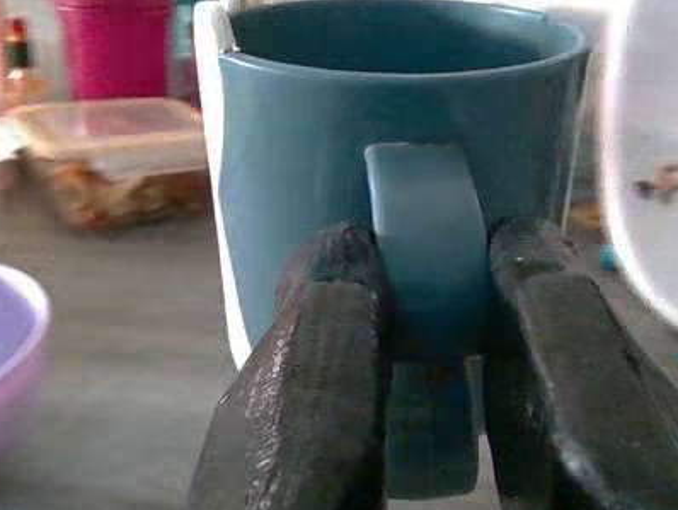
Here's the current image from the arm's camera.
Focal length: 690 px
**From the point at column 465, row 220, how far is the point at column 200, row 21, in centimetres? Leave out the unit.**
6.8

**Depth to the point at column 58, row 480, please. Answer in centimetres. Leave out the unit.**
28.2

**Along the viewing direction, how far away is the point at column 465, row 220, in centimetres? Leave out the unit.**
9.3

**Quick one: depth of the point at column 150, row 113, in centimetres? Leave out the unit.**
54.7

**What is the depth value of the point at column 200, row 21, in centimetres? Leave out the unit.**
12.9

